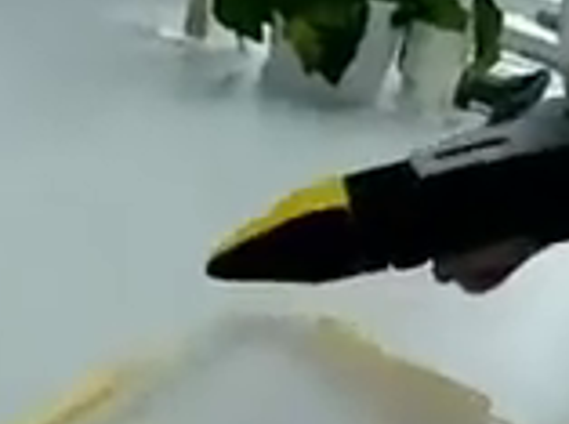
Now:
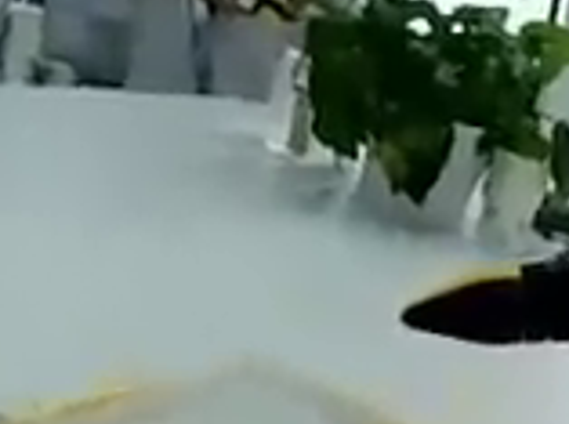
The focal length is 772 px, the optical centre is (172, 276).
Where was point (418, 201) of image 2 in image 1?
[333, 79]
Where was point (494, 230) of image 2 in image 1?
[413, 102]
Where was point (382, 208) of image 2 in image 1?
[294, 88]
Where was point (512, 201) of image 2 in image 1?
[432, 72]
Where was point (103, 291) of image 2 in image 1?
[21, 219]
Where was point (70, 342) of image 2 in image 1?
out of view
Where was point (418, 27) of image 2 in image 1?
out of view
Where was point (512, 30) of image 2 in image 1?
out of view
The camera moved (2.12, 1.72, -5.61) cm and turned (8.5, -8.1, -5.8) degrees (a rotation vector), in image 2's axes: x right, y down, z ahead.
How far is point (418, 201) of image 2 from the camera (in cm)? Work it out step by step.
In image 1: (333, 79)
Lens distortion: too large to triangulate
Depth by eye ≈ 83.0 cm
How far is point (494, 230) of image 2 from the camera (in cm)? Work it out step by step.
In image 1: (413, 102)
Lens distortion: too large to triangulate
Depth by eye ≈ 84.1 cm
